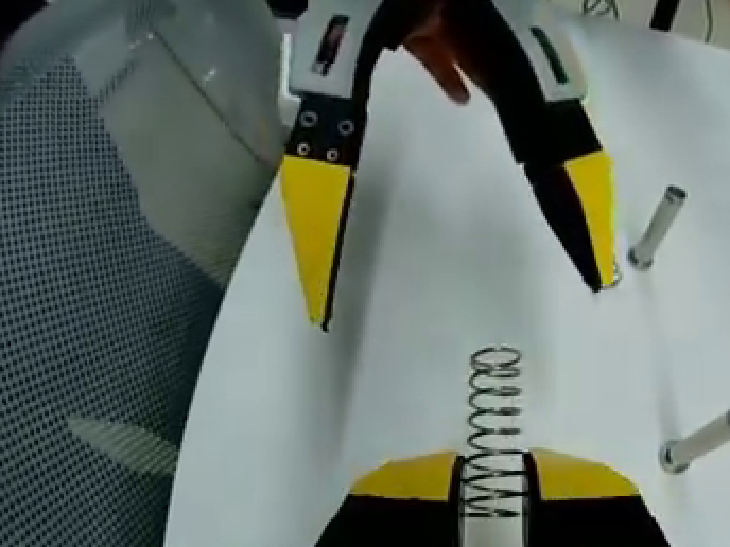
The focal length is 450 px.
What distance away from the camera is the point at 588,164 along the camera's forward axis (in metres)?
0.139

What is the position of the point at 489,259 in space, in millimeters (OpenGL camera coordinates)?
(68, 8, -242)

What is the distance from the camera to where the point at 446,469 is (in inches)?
3.89

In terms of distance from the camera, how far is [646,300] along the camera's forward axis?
21.5cm

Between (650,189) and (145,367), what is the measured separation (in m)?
0.341

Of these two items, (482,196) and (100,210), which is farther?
(482,196)

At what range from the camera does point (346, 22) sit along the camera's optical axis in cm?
13.7

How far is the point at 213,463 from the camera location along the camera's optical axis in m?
0.187

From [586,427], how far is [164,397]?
21.4cm

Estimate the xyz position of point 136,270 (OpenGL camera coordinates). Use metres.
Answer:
(-0.125, 0.001, -0.221)

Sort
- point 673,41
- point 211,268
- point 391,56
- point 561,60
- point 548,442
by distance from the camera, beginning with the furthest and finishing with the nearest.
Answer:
point 673,41 → point 391,56 → point 211,268 → point 548,442 → point 561,60

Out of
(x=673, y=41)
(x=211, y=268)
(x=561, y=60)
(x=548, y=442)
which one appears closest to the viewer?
(x=561, y=60)

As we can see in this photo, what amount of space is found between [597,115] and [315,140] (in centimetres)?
29.8

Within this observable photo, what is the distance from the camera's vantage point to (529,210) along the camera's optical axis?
0.862 feet

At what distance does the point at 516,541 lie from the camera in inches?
6.03

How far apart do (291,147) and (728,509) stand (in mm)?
241

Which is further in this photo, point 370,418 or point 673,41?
point 673,41

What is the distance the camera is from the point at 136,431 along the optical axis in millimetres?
202

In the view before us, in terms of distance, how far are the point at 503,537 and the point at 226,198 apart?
24.8 centimetres

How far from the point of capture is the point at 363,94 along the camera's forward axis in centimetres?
14.0

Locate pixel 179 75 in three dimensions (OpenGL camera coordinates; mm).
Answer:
(-125, 121, -250)

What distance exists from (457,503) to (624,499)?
3.5 cm

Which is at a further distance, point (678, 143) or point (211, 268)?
point (678, 143)
